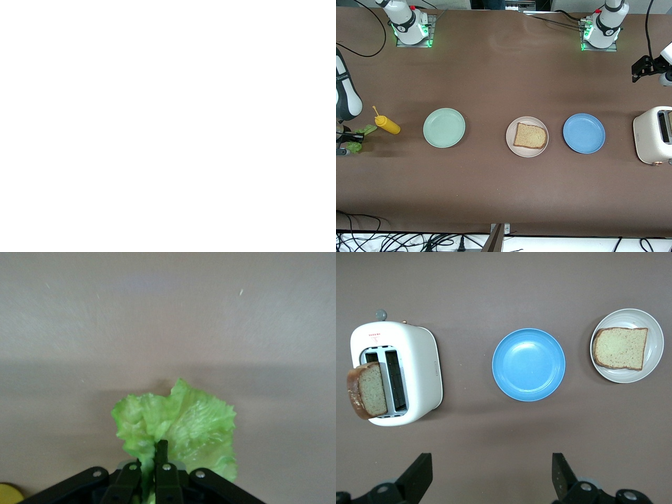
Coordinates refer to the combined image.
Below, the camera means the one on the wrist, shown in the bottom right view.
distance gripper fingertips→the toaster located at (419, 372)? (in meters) The toaster located at (419, 372) is 0.337 m away.
